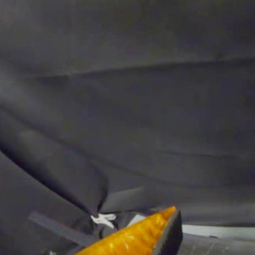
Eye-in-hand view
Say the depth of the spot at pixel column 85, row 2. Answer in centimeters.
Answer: 33 centimetres
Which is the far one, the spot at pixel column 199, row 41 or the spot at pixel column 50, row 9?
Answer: the spot at pixel column 50, row 9
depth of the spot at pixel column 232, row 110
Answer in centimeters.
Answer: 40 centimetres
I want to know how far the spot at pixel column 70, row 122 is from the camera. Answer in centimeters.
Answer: 68 centimetres
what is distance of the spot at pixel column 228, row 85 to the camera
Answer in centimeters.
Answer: 36 centimetres
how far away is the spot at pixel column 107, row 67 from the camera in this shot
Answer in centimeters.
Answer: 43 centimetres
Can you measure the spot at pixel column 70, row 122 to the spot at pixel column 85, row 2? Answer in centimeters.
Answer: 41 centimetres
